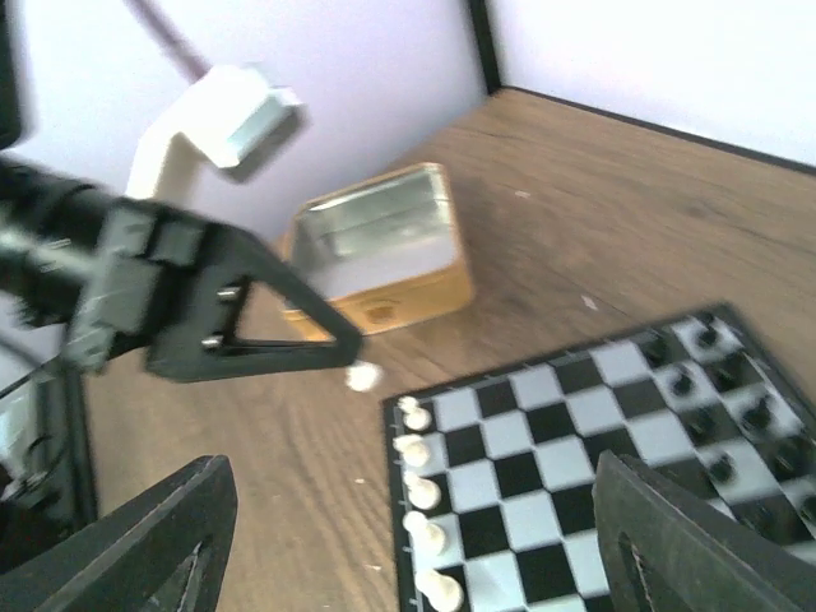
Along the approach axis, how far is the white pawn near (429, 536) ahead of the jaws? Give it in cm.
around 15.6cm

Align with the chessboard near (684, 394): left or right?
right

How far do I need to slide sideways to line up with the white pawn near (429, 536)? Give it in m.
0.012m to the right

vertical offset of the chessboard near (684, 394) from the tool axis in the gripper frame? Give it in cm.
12.6cm down

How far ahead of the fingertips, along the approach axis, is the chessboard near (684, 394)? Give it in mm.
around 211mm

